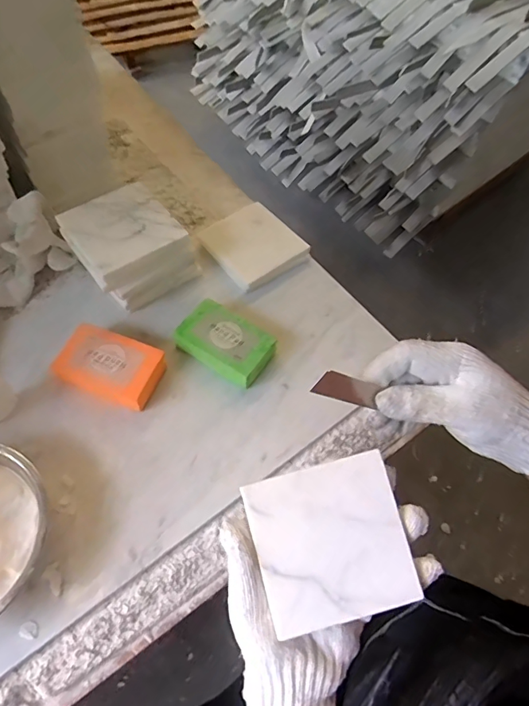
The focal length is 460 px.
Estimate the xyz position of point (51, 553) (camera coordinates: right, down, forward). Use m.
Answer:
(-0.181, 0.170, 0.392)

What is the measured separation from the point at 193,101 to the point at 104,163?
1.60 meters

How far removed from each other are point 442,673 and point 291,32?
1769mm

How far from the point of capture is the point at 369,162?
1.52 m

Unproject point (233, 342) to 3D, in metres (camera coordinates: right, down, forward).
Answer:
(-0.032, -0.010, 0.479)

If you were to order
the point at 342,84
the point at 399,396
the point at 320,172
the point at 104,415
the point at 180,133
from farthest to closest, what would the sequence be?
1. the point at 320,172
2. the point at 342,84
3. the point at 180,133
4. the point at 104,415
5. the point at 399,396

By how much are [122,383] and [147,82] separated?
2.32 meters

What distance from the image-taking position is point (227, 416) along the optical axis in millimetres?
469

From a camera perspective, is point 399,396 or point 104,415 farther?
point 104,415

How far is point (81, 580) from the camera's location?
38.5 cm

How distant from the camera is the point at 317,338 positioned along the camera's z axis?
52.5cm

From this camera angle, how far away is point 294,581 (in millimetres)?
306

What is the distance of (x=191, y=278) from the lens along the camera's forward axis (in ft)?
1.80

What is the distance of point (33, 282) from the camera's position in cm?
53.4

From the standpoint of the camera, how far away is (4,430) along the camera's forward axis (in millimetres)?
446

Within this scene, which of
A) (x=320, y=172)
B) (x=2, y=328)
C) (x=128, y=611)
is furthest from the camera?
(x=320, y=172)

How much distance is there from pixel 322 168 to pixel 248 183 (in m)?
0.41

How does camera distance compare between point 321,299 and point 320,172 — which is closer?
point 321,299

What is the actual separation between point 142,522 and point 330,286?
0.34 m

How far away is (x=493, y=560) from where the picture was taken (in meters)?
1.27

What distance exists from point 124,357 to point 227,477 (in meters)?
0.16

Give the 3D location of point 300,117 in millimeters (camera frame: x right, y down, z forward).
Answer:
(128, -839, 1644)
